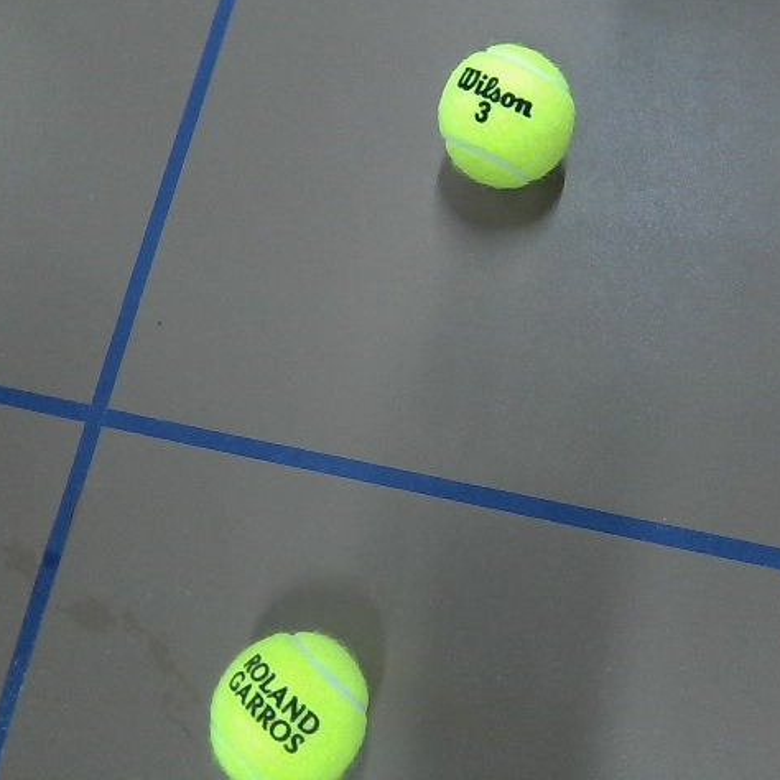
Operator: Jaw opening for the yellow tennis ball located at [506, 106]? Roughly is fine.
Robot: About 7 cm.
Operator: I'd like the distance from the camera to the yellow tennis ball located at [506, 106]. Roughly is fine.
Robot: It's about 36 cm away.
